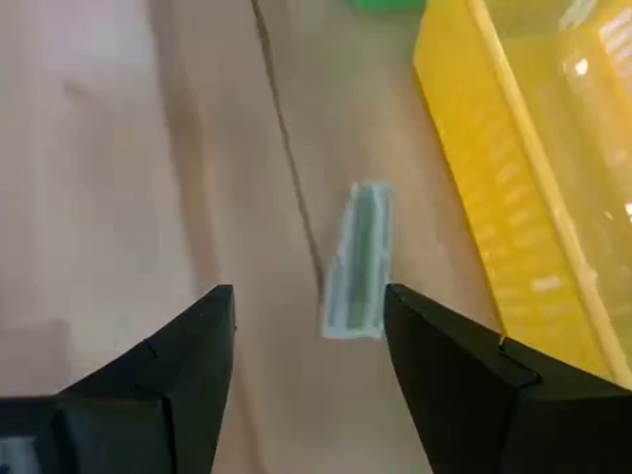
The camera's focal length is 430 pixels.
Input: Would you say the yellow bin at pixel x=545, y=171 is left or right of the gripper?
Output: Hmm, right.
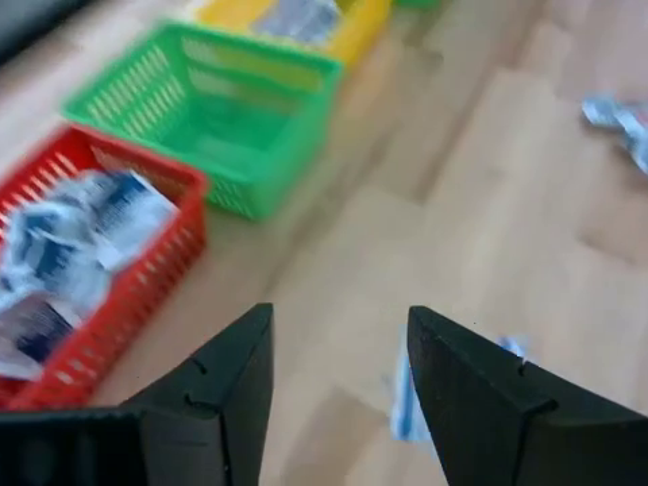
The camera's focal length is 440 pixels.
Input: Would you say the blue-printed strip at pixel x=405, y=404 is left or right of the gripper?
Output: Hmm, right.
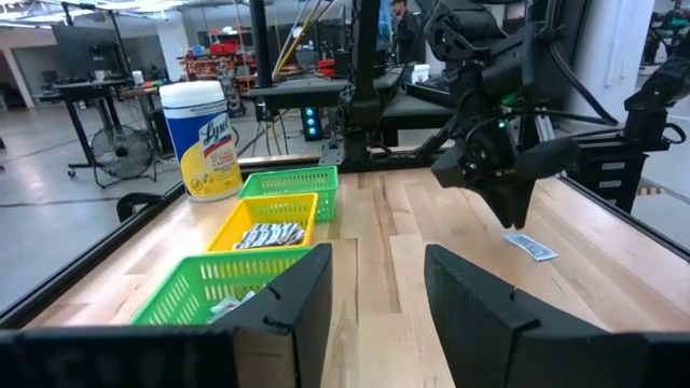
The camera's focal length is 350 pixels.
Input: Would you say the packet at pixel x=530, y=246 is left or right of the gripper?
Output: Hmm, right.
